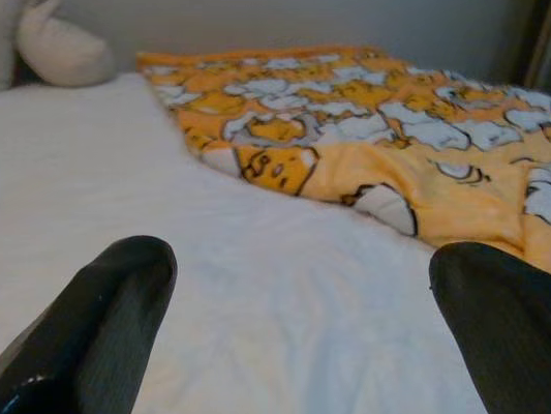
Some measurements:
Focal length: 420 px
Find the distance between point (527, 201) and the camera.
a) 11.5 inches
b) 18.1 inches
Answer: b
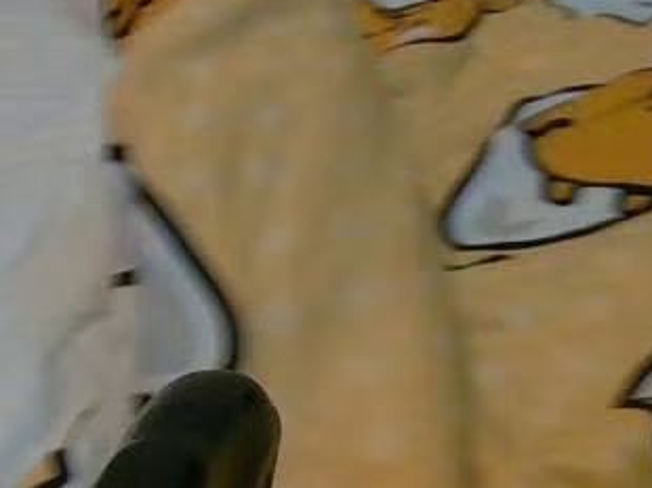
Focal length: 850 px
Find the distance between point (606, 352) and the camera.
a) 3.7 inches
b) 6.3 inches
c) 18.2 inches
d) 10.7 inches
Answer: d
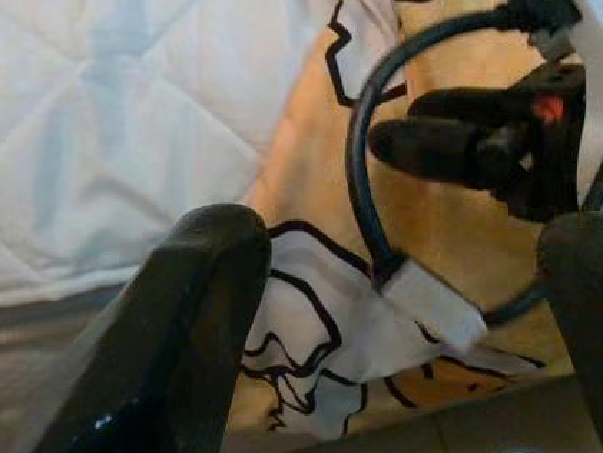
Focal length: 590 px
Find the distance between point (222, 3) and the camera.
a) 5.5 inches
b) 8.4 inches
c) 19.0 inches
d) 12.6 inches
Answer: d
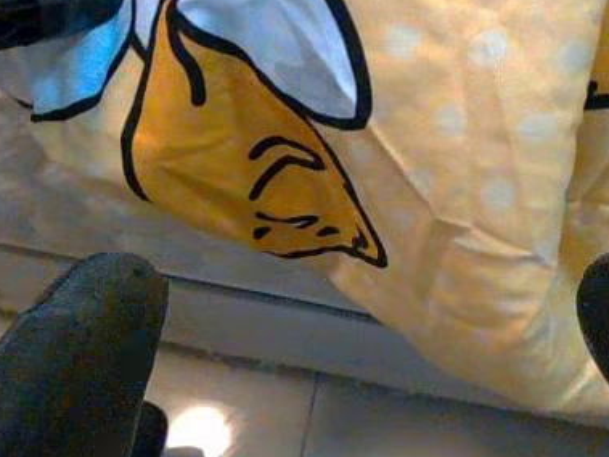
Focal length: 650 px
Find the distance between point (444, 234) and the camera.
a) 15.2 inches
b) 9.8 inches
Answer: b
